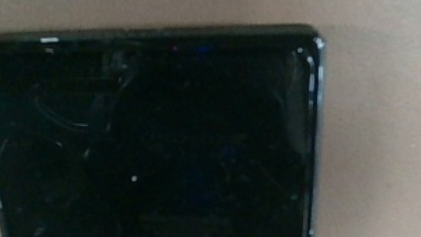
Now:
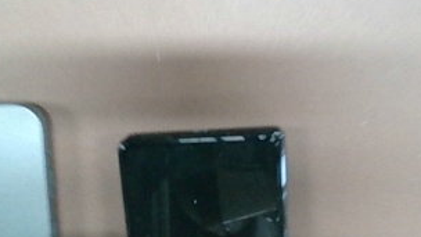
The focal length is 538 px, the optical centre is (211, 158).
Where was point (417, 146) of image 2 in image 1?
out of view
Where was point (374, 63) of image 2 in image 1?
out of view
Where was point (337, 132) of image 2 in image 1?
out of view
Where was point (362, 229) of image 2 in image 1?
out of view
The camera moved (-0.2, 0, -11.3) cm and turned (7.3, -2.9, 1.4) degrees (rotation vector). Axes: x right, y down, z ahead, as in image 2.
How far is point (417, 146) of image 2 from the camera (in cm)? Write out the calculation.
Match in image 1: out of view, so can't triangulate
Estimated depth ≈ 23.3 cm
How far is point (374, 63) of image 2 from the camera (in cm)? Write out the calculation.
Match in image 1: out of view, so can't triangulate
Estimated depth ≈ 22.5 cm
